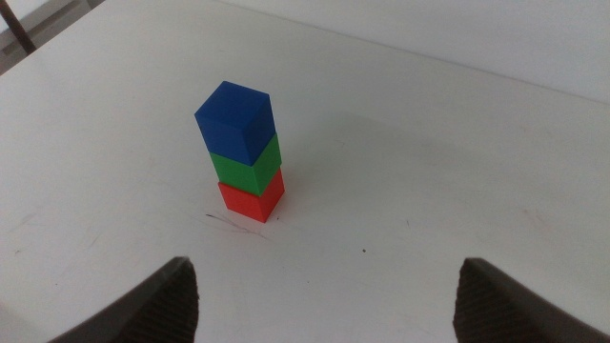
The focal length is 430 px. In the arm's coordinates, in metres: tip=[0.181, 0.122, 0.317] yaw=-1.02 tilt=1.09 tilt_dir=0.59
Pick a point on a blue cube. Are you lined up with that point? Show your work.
Blue cube: pixel (233, 115)
Going straight down, the gripper lands: below the picture
Gap right in the picture ≈ -0.078 m
Gap up in the picture ≈ 0.225 m
Picture right, in the arm's axes = (cos(yaw), sin(yaw)) = (cos(-1.02), sin(-1.02)) = (0.523, -0.852)
Picture up, in the arm's axes = (-sin(yaw), cos(yaw)) = (0.852, 0.523)
Move = gap right × picture right + gap up × picture up = -0.078 × (0.523, -0.852) + 0.225 × (0.852, 0.523) = (0.151, 0.184) m
New position = tip + move = (0.181, 0.122) + (0.151, 0.184) = (0.332, 0.306) m
Distance to move = √(0.151² + 0.184²) = 0.238 m
Lined up (within 0.02 m)? 0.238 ≥ 0.02, so no
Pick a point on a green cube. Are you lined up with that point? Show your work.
Green cube: pixel (249, 177)
Going straight down, the gripper lands: below the picture
Gap right in the picture ≈ -0.077 m
Gap up in the picture ≈ 0.220 m
Picture right, in the arm's axes = (cos(yaw), sin(yaw)) = (cos(-1.02), sin(-1.02)) = (0.523, -0.852)
Picture up, in the arm's axes = (-sin(yaw), cos(yaw)) = (0.852, 0.523)
Move = gap right × picture right + gap up × picture up = -0.077 × (0.523, -0.852) + 0.220 × (0.852, 0.523) = (0.147, 0.181) m
New position = tip + move = (0.181, 0.122) + (0.147, 0.181) = (0.328, 0.303) m
Distance to move = √(0.147² + 0.181²) = 0.233 m
Lined up (within 0.02 m)? 0.233 ≥ 0.02, so no
